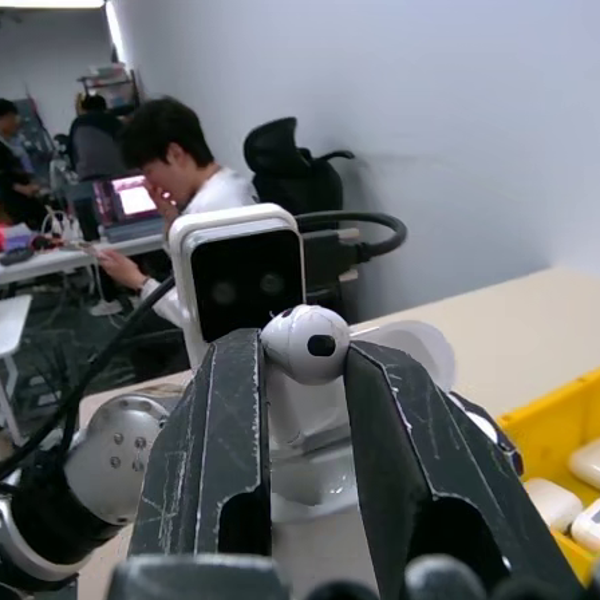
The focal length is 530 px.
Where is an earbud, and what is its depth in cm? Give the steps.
Position in the image: (306, 340)
Edges: (295, 379), (313, 306)
Apparent span = √((313 − 295)² + (379 − 306)²) = 75 px
Physical span ≈ 1.4 cm
Depth = focal length × physical span ÷ apparent span = 530 × 1.4 ÷ 75 = 9.9 cm
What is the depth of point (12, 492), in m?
0.279
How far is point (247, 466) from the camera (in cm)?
6.1
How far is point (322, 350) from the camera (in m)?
0.093
